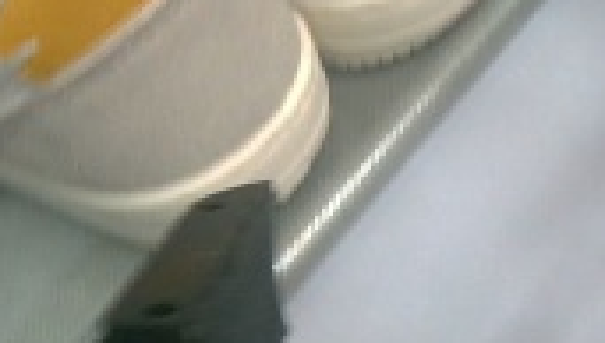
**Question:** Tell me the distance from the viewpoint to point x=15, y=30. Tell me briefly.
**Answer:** 4.9 inches, roughly.

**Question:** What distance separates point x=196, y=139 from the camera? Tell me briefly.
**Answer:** 5.5 inches.

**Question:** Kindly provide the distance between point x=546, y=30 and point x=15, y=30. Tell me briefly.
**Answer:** Just about 4.7 inches.

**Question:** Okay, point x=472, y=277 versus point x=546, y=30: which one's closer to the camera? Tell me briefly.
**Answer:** That's point x=472, y=277.

